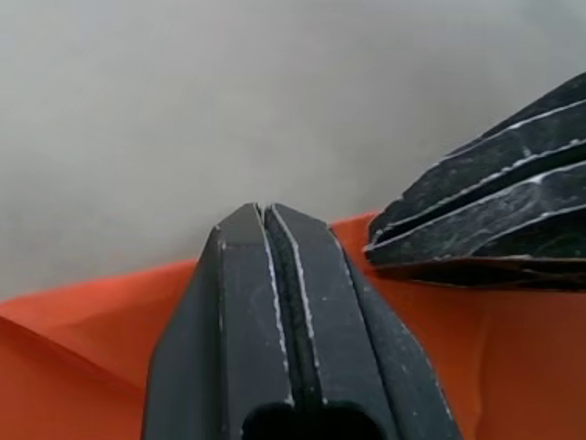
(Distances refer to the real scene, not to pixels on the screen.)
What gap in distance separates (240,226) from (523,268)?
0.04m

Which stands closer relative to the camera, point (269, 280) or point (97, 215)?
point (269, 280)

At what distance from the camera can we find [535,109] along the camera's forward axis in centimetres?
10.1

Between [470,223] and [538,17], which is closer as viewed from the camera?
[470,223]

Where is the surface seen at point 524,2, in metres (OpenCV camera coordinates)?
(0.063, -0.060, 0.173)

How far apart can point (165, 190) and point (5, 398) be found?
45 millimetres

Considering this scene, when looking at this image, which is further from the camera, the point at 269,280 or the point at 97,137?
the point at 97,137

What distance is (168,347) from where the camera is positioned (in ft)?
0.21

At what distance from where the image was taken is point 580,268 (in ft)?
0.30

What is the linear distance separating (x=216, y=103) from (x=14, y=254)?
5.1 centimetres

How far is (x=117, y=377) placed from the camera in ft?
0.28

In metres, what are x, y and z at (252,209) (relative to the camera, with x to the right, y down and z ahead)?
(-0.006, -0.002, 0.086)

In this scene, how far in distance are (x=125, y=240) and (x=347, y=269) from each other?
4.6 centimetres

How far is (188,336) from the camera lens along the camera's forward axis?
66 millimetres

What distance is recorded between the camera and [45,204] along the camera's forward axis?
103 millimetres

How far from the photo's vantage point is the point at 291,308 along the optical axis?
0.07 m

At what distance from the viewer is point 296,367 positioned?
0.207 ft

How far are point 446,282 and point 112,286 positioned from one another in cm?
5.2

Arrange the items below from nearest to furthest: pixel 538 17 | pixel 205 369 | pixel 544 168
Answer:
pixel 205 369
pixel 544 168
pixel 538 17

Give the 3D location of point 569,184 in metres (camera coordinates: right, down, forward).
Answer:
(0.039, -0.005, 0.093)

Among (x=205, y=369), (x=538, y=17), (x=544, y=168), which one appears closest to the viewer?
(x=205, y=369)

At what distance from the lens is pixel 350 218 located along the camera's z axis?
111 mm

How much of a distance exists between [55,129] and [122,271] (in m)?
0.03
